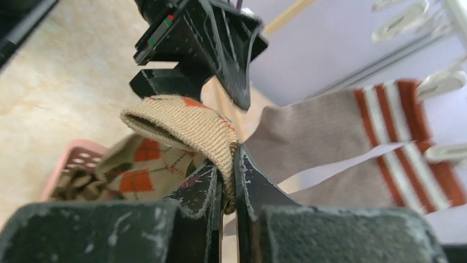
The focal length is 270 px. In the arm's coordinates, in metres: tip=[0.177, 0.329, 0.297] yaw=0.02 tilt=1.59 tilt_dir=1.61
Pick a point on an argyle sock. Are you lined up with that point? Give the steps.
Argyle sock: at (182, 125)
Going straight down, the gripper lands at: (31, 249)
Offset right in the picture ≈ -0.039 m (measured in the arm's xy plane; from this camera angle, the point appears right of the landing spot)
Offset up in the picture ≈ -0.010 m (measured in the arm's xy plane; from this camera angle, the point appears above the landing spot)
Picture right, in the arm's axes = (cos(yaw), sin(yaw)) = (cos(0.02), sin(0.02)) = (1.000, 0.020)
Picture up, in the arm's axes = (-sin(yaw), cos(yaw)) = (-0.020, 1.000)
Move = offset right * picture right + offset up * picture up = -0.039 * (1.000, 0.020) + (-0.010) * (-0.020, 1.000) = (-0.039, -0.011) m
Target = tip + move = (0.177, 0.329) + (-0.039, -0.011) = (0.138, 0.318) m
Distance to move = sqrt((-0.039)^2 + (-0.011)^2) = 0.041 m
Lined up (within 0.02 m)? 0.041 >= 0.02, so no
